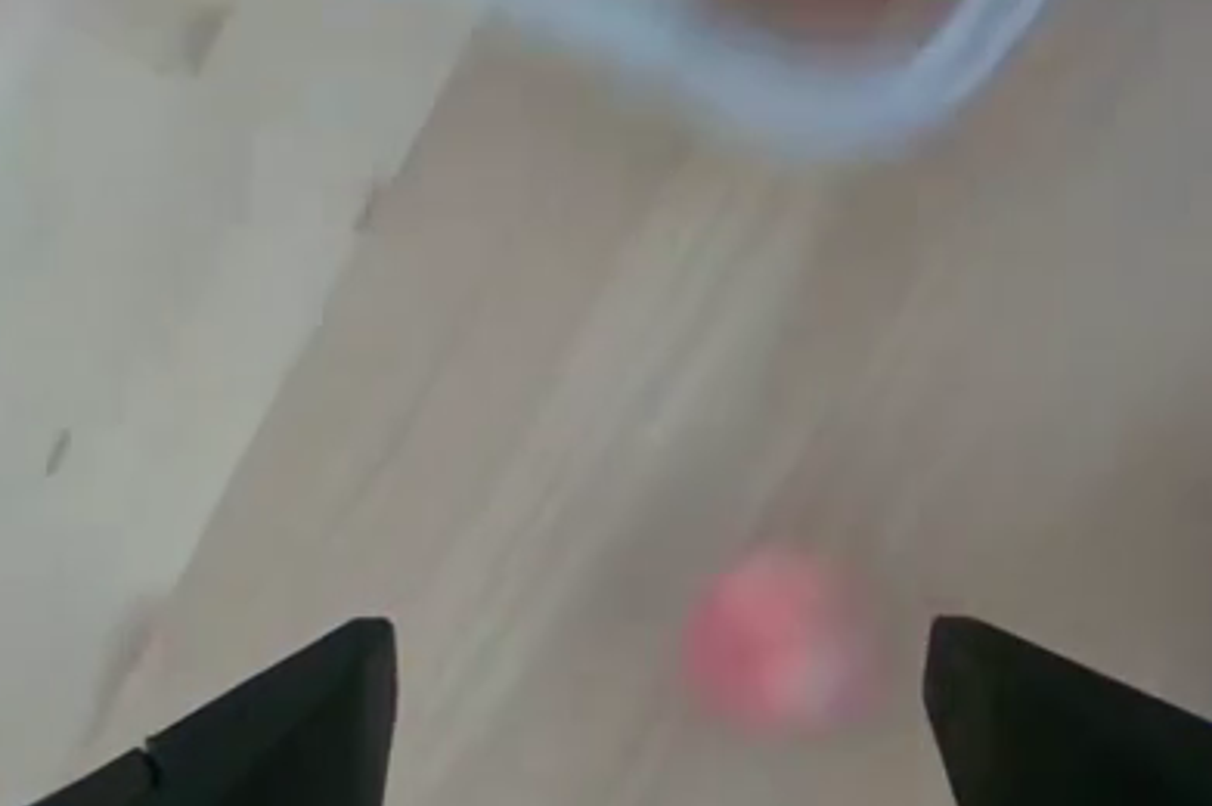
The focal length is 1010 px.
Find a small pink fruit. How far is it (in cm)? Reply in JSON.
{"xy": [776, 643], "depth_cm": 18.3}
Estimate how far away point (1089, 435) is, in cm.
16.9
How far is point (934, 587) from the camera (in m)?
0.176
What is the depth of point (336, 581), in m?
0.200
